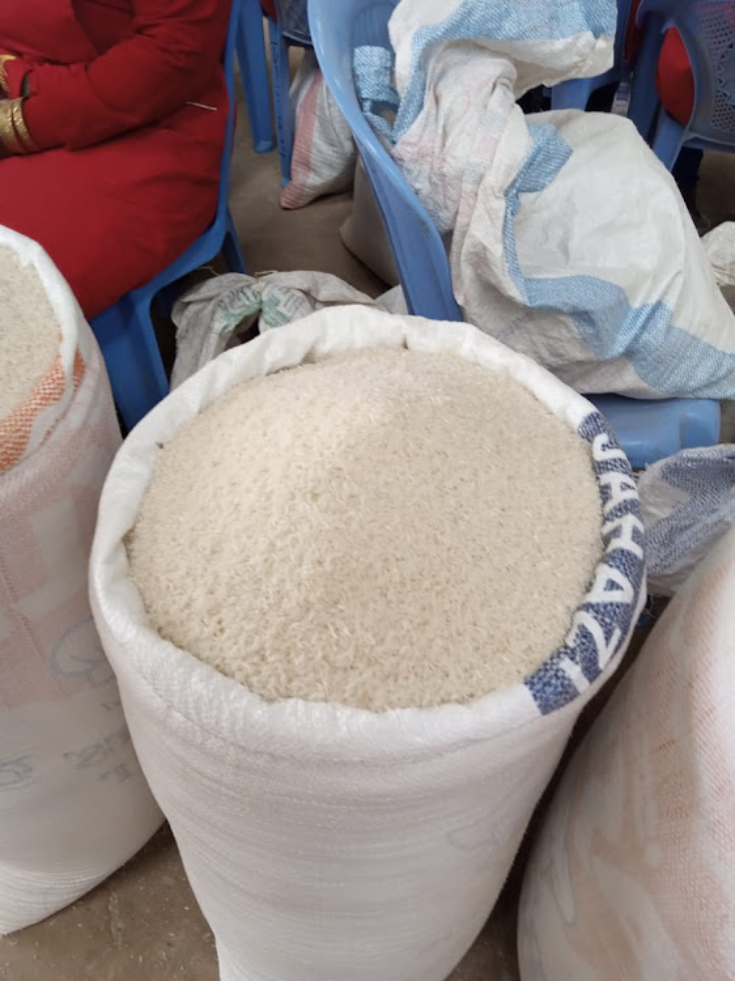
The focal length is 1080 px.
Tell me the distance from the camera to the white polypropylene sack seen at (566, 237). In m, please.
1.6 metres

